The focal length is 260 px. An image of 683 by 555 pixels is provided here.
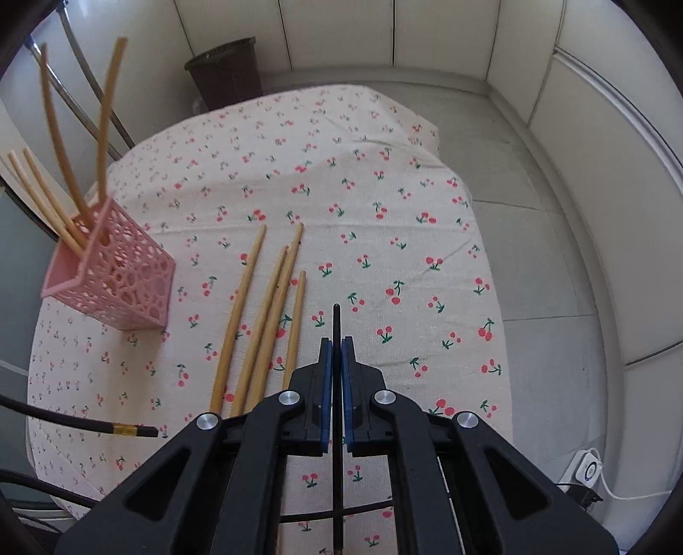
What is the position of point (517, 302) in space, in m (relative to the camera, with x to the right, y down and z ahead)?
(0.360, 0.041, 0.434)

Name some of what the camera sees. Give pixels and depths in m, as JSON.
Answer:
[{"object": "kitchen worktop", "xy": [384, 141], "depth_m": 0.252}, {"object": "pink basket", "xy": [124, 277], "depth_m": 0.144}]

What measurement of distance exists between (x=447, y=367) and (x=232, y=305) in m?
0.17

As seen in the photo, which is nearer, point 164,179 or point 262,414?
point 262,414

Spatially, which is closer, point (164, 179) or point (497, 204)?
point (164, 179)

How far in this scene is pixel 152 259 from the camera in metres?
0.18

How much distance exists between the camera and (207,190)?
0.809 ft

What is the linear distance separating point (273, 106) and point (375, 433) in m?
0.40

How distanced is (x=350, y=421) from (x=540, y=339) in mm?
519

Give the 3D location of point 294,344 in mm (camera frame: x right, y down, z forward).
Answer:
(-29, 42, 175)

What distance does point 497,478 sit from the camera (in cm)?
4.6

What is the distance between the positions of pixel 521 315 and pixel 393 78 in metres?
0.99

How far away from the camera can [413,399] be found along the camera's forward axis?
0.15 metres

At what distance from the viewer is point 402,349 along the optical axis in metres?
0.17

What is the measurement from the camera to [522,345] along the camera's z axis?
39.8 cm

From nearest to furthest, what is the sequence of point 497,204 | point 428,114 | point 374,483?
1. point 374,483
2. point 497,204
3. point 428,114

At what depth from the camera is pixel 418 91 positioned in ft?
2.65

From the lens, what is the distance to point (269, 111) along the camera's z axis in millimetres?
310
